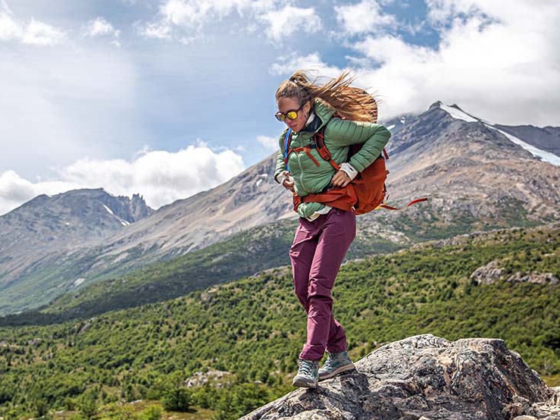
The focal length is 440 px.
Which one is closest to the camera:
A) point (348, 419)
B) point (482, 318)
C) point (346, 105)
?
point (348, 419)

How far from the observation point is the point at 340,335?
286 inches

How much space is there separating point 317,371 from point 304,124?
3.75 meters

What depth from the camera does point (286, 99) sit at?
270 inches

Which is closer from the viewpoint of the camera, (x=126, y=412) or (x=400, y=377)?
(x=400, y=377)

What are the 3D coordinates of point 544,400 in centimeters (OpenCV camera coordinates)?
(409, 302, 738)

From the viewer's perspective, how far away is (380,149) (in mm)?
6713

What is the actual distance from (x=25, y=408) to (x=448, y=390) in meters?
80.2

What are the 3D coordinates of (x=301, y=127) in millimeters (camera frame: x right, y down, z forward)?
(294, -1254, 7002)

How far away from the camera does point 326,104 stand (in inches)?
273

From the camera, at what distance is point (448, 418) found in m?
5.87

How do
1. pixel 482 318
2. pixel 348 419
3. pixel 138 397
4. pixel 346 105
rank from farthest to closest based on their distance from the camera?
pixel 482 318 → pixel 138 397 → pixel 346 105 → pixel 348 419

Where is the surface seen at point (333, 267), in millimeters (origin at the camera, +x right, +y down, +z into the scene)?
(759, 879, 6724)

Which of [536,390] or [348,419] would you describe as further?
[536,390]

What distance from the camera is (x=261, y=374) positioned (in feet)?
254

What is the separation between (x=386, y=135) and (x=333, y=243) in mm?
1753

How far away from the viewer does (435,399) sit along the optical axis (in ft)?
21.1

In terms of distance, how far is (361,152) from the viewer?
6.67 meters

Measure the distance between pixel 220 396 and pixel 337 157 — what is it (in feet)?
153

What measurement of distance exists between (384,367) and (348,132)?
12.3 feet

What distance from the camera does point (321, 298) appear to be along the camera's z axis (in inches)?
259

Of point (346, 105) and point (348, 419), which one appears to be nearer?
point (348, 419)

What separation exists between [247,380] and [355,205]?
233 feet
